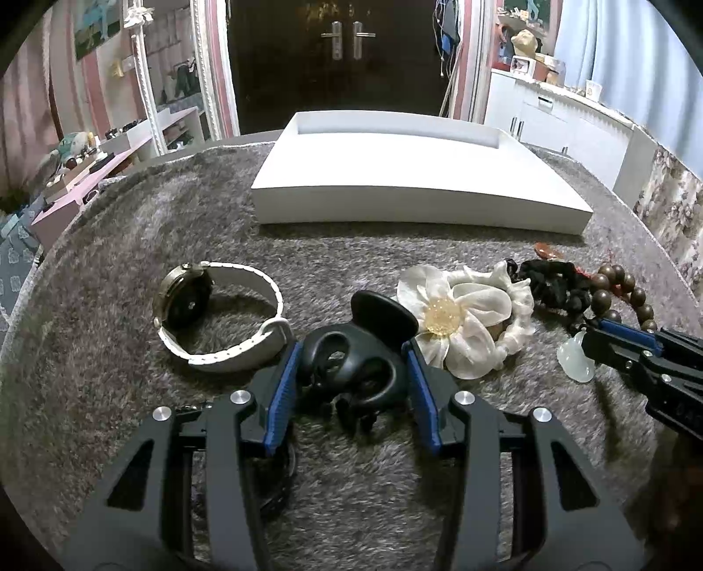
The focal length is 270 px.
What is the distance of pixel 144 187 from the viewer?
27.0 centimetres

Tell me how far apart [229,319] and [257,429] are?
9.4 cm

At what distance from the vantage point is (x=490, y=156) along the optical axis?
331mm

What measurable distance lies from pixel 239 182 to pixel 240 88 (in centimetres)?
160.6

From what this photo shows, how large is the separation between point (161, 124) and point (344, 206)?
169.0 centimetres

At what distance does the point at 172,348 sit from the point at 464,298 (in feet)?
0.482

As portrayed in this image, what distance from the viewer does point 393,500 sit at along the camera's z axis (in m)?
0.084

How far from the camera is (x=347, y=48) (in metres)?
1.190

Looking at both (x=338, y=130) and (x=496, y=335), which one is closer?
(x=496, y=335)

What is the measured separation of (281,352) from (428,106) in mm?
1933

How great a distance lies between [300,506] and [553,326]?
179 millimetres

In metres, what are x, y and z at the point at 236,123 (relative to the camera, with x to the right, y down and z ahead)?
(-0.730, -0.997, 1.407)

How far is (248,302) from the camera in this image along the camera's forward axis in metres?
0.156

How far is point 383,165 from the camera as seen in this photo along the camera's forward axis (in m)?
0.282

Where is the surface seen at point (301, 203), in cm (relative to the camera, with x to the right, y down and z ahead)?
(-3.6, -5.5, 18.8)

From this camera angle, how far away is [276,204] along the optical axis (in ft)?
0.622

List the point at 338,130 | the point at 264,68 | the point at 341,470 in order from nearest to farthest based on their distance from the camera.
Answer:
the point at 341,470 → the point at 338,130 → the point at 264,68

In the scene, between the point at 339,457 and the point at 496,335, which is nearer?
the point at 339,457

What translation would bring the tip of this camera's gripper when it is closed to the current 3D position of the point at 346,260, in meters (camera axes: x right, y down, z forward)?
(-0.003, -0.048, 0.051)

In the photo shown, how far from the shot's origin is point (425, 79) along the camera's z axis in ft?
4.507

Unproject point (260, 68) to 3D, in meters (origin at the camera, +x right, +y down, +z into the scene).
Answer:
(-0.551, -1.289, 1.216)

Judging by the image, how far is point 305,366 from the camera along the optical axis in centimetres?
10.3

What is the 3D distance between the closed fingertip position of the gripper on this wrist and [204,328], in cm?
8.6

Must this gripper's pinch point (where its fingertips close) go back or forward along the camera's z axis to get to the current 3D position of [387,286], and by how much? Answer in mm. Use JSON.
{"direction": "forward", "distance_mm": 36}

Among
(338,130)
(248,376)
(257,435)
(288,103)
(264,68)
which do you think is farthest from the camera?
(288,103)

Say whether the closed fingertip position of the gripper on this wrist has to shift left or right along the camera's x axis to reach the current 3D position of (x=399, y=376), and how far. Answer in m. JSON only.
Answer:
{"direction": "right", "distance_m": 0.019}

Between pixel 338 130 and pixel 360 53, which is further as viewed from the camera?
pixel 360 53
